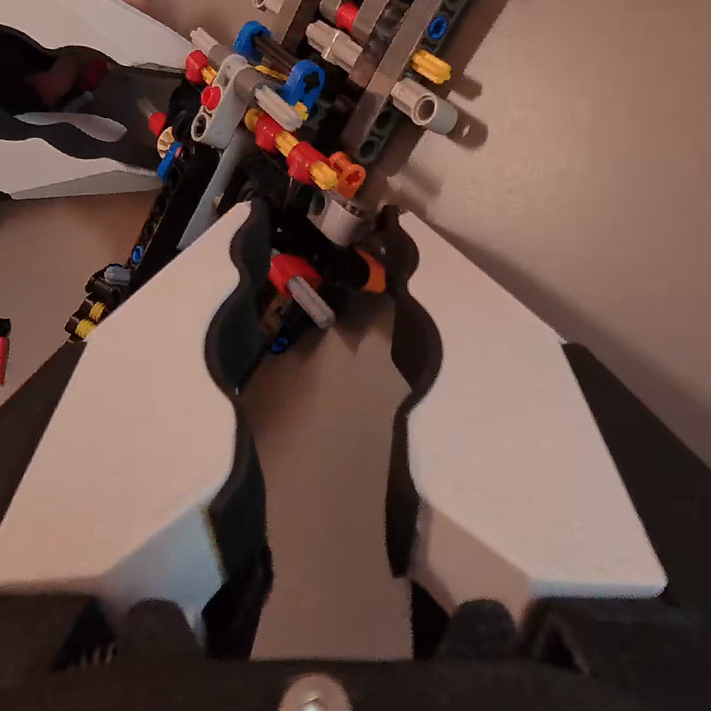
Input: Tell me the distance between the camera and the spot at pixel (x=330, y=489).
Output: 6.5 in.
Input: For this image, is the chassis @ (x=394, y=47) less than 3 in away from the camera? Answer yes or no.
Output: No.
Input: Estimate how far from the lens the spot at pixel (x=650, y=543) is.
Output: 2.8 in.
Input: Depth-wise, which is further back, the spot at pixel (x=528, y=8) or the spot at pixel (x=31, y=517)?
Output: The spot at pixel (x=528, y=8).
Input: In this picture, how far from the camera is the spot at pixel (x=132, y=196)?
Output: 9.3 in.
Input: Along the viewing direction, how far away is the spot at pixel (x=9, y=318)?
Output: 12.3 in.
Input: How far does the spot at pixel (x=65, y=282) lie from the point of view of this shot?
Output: 10.8 in.
